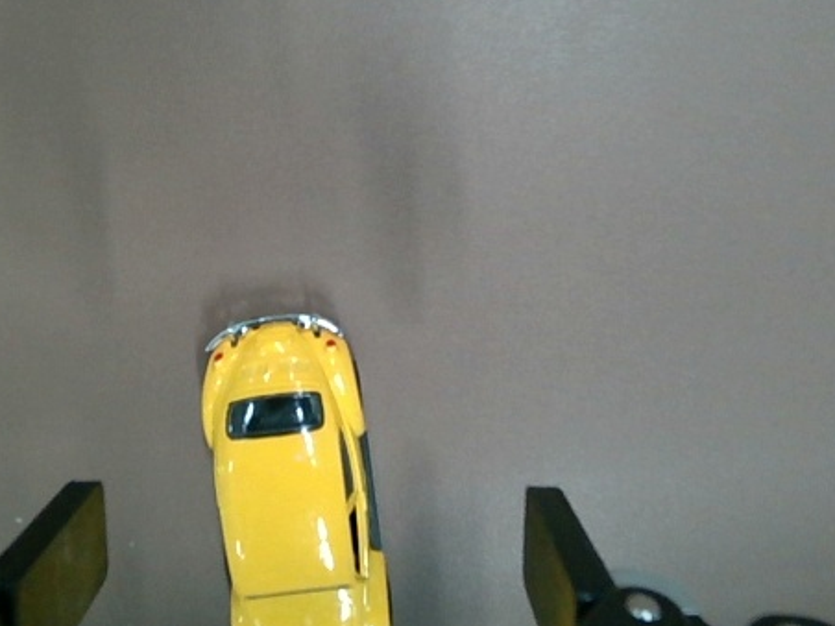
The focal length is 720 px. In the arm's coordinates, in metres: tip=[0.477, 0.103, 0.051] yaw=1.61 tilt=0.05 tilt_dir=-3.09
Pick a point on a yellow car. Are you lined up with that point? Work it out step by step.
Yellow car: at (279, 405)
Where the gripper would land: (327, 456)
Offset right in the picture ~ -0.013 m
Offset up in the picture ~ 0.015 m
Picture right, in the arm's axes = (cos(yaw), sin(yaw)) = (cos(1.61), sin(1.61)) = (-0.039, 0.999)
Picture up, in the arm's axes = (-sin(yaw), cos(yaw)) = (-0.999, -0.039)
Move = offset right * picture right + offset up * picture up = -0.013 * (-0.039, 0.999) + 0.015 * (-0.999, -0.039) = (-0.014, -0.014) m
New position = tip + move = (0.477, 0.103) + (-0.014, -0.014) = (0.463, 0.089) m
Distance to move = sqrt((-0.014)**2 + (-0.014)**2) = 0.01980 m
Lined up (within 0.02 m)? 0.01980 < 0.02, so yes
